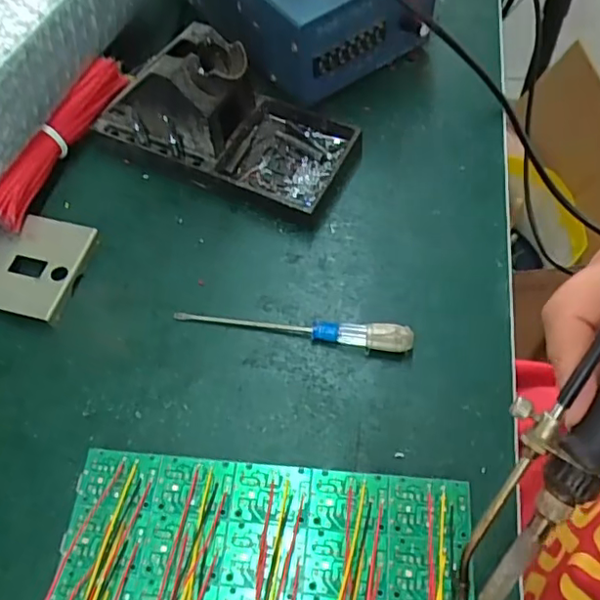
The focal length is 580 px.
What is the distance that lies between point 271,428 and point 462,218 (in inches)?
6.79

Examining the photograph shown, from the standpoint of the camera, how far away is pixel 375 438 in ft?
0.938

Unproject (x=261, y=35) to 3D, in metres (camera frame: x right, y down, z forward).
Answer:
(-0.025, -0.173, 0.382)

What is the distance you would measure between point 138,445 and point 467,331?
0.593 feet

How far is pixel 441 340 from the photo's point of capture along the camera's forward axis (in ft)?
1.019

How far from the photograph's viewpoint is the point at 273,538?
252 millimetres

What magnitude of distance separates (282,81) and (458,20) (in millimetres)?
162

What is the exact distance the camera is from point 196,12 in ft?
1.474

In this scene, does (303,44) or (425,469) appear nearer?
(425,469)

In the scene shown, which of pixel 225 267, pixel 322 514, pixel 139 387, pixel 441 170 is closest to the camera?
pixel 322 514

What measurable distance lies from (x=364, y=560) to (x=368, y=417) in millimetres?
68

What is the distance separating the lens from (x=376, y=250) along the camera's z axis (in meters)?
0.340

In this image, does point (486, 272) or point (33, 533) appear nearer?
point (33, 533)

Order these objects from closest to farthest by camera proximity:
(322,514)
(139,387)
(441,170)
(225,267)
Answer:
(322,514) → (139,387) → (225,267) → (441,170)

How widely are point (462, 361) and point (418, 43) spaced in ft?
0.775

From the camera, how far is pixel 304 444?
11.24 inches

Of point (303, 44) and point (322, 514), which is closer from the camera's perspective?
point (322, 514)

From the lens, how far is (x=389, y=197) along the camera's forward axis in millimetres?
365

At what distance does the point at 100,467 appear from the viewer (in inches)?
10.58

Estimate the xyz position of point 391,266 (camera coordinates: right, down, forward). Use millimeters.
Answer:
(53, -19, 335)

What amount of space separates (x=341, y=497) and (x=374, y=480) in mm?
17

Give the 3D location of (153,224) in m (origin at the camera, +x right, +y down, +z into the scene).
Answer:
(-0.090, -0.046, 0.357)

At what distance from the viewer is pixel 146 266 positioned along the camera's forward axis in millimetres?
341
